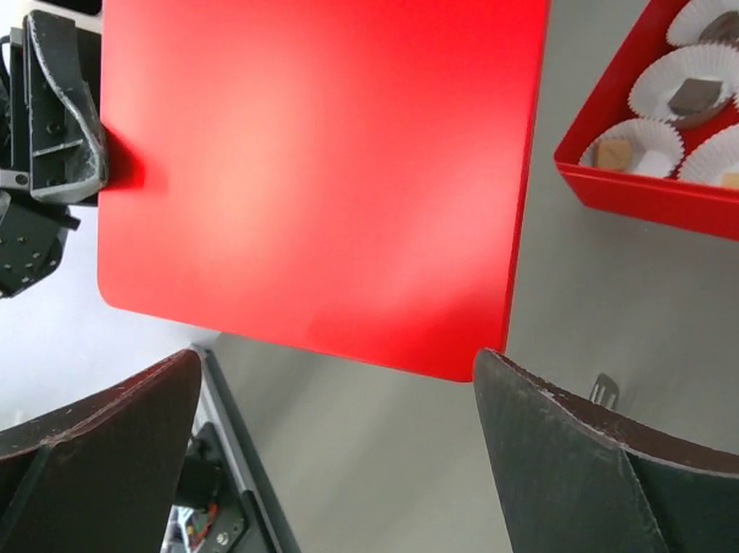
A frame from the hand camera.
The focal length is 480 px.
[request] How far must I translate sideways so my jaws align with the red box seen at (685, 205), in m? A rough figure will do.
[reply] right 0.24 metres
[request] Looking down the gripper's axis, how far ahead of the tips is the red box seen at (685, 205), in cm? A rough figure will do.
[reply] 17 centimetres
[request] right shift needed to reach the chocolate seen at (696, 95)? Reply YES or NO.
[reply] YES
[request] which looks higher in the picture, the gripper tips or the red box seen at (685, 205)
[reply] the red box seen at (685, 205)
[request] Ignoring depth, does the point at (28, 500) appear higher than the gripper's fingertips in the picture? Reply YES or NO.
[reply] NO
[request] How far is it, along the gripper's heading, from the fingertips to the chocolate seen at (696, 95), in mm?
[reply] 277 millimetres
